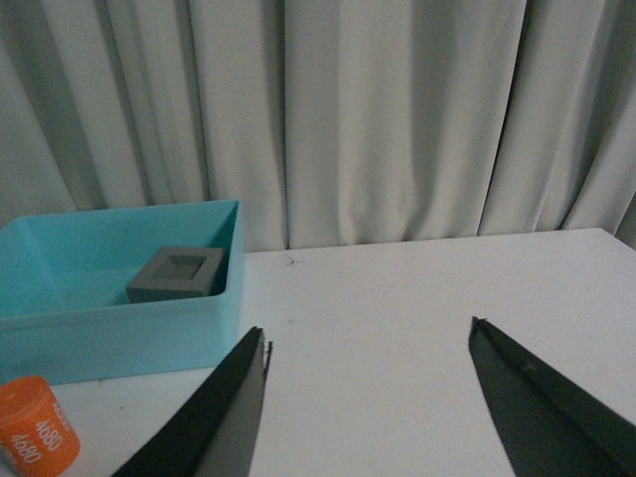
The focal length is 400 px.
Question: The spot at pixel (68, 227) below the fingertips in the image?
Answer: nope

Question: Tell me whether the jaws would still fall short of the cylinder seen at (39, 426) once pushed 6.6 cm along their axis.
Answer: yep

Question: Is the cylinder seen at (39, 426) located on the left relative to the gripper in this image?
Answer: yep

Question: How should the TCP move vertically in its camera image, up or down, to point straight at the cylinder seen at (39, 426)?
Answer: down

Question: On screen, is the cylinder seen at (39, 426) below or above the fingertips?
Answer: below

